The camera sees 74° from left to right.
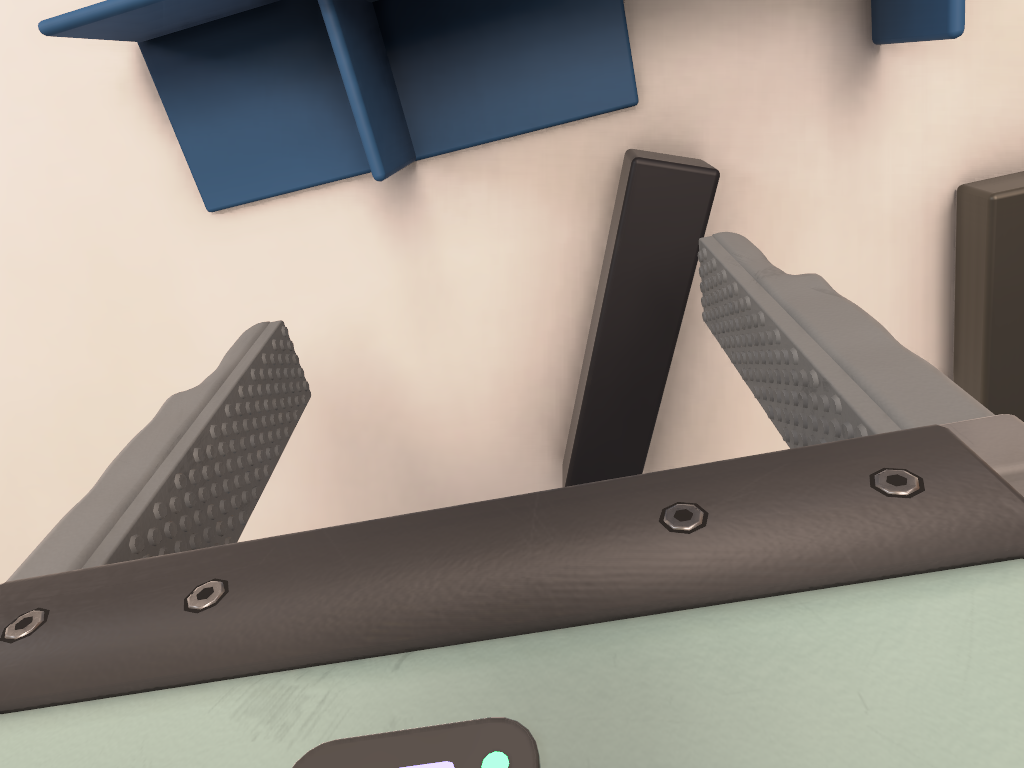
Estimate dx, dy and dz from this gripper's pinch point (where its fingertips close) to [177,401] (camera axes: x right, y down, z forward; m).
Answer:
(-0.067, 0.021, -0.038)

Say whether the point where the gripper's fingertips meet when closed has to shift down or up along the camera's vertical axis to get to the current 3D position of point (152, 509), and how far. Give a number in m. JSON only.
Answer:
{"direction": "down", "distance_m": 0.038}

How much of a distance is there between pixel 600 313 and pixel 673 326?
0.03m

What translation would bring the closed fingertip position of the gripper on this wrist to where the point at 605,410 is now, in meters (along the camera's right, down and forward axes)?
(0.038, 0.027, 0.063)

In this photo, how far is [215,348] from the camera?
10.98 inches

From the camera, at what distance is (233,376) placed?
0.15m

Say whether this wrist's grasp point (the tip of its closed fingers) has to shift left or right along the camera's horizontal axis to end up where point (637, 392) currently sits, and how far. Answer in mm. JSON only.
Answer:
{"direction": "right", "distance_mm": 49}

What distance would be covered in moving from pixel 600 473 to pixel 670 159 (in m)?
0.11

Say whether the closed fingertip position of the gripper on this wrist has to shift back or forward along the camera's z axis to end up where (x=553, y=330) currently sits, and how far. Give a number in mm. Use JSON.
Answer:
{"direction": "forward", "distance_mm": 81}

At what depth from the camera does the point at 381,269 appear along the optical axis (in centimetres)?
26.0

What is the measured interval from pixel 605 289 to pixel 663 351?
0.03 meters

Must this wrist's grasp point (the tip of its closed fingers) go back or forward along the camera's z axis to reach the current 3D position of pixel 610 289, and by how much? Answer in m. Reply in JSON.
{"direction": "forward", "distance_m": 0.044}

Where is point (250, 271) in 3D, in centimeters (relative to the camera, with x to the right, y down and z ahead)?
(-10.1, -4.3, 26.4)

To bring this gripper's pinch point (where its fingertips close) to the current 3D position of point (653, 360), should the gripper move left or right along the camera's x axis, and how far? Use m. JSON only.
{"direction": "right", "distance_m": 0.054}

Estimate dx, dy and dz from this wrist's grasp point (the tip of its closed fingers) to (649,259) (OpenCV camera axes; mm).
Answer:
(50, -24, 39)

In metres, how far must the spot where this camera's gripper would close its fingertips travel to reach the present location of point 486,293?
0.08

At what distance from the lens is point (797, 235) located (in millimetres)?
245

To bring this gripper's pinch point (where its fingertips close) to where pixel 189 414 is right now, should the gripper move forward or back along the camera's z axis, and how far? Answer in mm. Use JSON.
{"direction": "back", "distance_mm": 46}

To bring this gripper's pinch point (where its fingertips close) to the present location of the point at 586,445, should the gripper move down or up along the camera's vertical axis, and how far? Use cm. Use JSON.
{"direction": "down", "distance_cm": 4.0}

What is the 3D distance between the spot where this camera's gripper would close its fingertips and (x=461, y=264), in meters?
0.08
